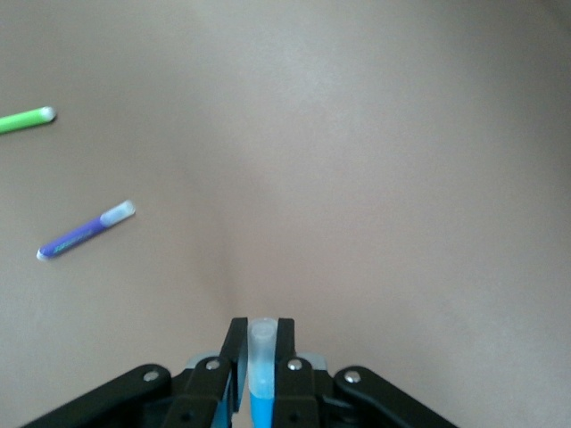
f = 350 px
Query: is the blue marker @ (261, 361) further away than 0.36 metres from cam
Options: Yes | No
Result: No
Query: How much extra depth does pixel (42, 111) have over pixel (354, 333)?
Options: 0.068 metres | 0.037 metres
Result: 0.068 metres
Query: Please verify whether the lens is less than 0.18 metres from pixel (371, 376).
Options: No | Yes
Result: Yes
Query: Along the viewing direction, how far away is pixel (89, 26)?
Options: 0.408 metres | 0.604 metres
Result: 0.408 metres
